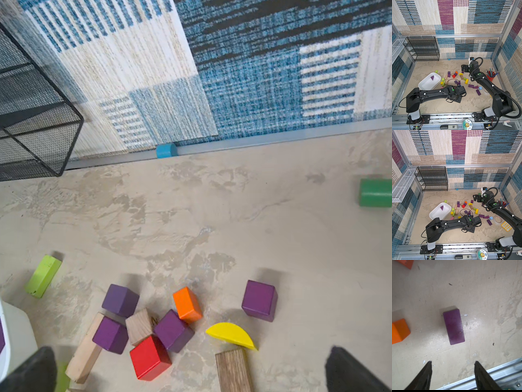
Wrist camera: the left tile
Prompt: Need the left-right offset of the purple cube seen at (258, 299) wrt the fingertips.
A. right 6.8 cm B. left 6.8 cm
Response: A.

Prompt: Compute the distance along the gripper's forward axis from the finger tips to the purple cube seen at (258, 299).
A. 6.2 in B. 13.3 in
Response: A.

